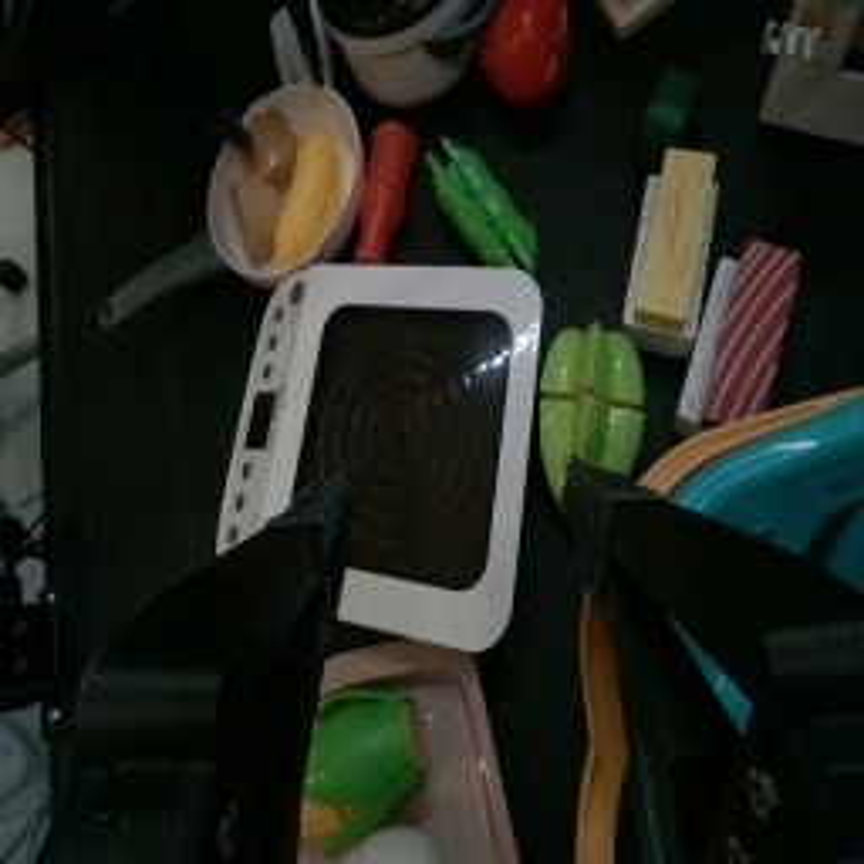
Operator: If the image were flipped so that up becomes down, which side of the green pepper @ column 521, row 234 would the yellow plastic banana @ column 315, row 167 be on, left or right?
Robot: left
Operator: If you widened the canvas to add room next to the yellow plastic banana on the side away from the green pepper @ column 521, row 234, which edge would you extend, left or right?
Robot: left
